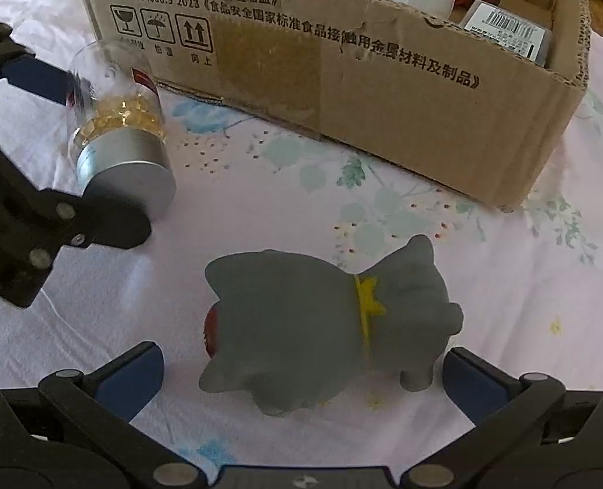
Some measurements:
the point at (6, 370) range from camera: 5.6 in
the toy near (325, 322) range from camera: 4.6 in
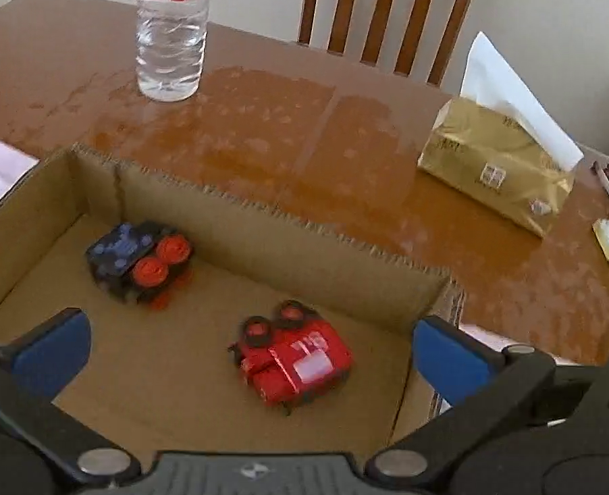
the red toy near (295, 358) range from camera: 9.9 in
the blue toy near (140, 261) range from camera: 10.9 in
